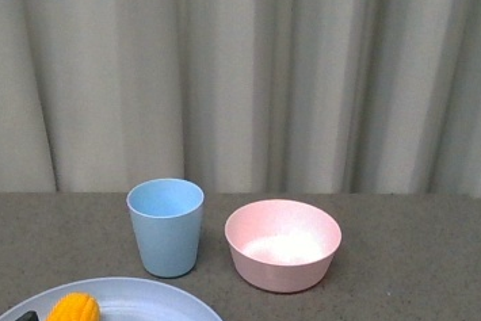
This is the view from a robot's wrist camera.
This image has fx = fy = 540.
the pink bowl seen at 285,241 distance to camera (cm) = 60.4
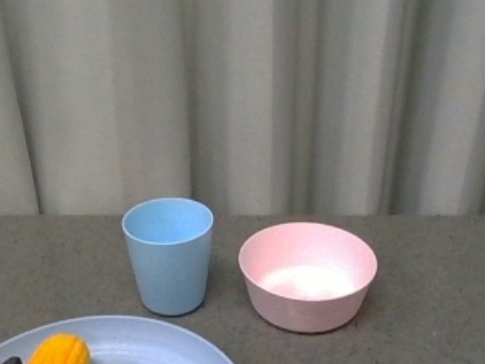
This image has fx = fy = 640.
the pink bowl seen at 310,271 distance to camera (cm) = 60.6
